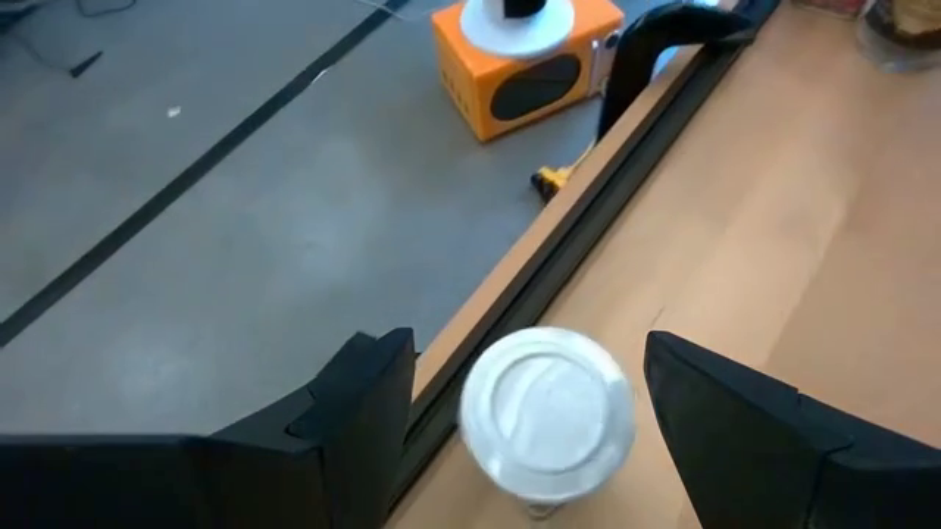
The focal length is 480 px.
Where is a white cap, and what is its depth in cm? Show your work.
Location: (547, 412)
Endpoints: (491, 347), (603, 481)
Size in pixels = √((603 − 491)² + (481 − 347)²) = 175 px
Actual size ≈ 4.4 cm
Depth = focal length × actual size / size in pixels = 480 × 4.4 / 175 = 12.1 cm
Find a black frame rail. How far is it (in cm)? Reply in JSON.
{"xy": [590, 221], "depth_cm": 25.6}
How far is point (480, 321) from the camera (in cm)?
22.9
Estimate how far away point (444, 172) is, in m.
1.37
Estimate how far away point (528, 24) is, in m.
1.21
